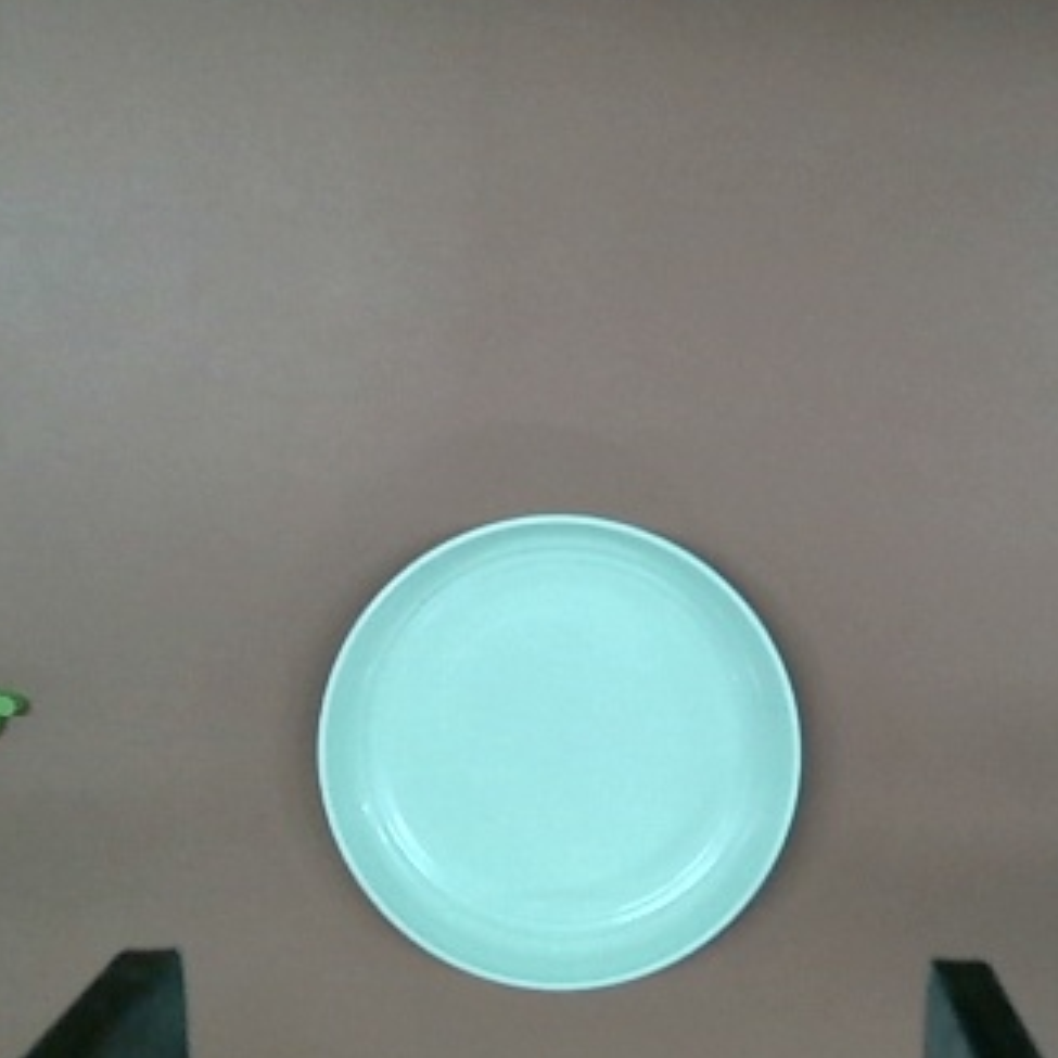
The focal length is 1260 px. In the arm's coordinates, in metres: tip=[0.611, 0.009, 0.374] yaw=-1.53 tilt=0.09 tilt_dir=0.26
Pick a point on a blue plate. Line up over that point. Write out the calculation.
Blue plate: pixel (558, 750)
Where the gripper would land: (633, 641)
Error right in the picture ≈ -0.034 m
Error up in the picture ≈ -0.046 m
Picture right, in the arm's axes = (cos(yaw), sin(yaw)) = (cos(-1.53), sin(-1.53)) = (0.041, -0.999)
Picture up, in the arm's axes = (-sin(yaw), cos(yaw)) = (0.999, 0.041)
Move = error right * picture right + error up * picture up = -0.034 * (0.041, -0.999) + (-0.046) * (0.999, 0.041) = (-0.047, 0.032) m
Goal = tip + move = (0.611, 0.009) + (-0.047, 0.032) = (0.564, 0.041) m
Length of the move = sqrt((-0.047)^2 + 0.032^2) = 0.057 m
Already lined up (within 0.02 m)? 0.057 >= 0.02, so no
